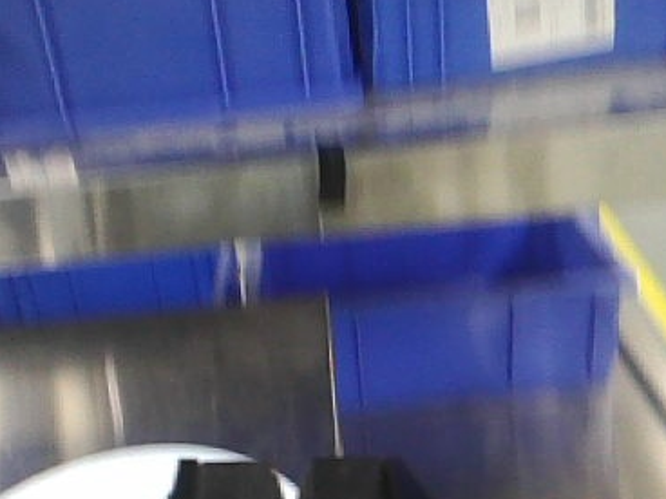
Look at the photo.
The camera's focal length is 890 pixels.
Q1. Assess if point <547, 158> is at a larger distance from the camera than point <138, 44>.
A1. no

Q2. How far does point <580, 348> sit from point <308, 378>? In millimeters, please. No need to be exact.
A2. approximately 741 millimeters

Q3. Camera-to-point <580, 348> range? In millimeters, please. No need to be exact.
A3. approximately 1188 millimeters

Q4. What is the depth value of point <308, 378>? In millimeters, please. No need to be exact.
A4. approximately 529 millimeters

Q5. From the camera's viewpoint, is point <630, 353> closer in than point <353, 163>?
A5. no

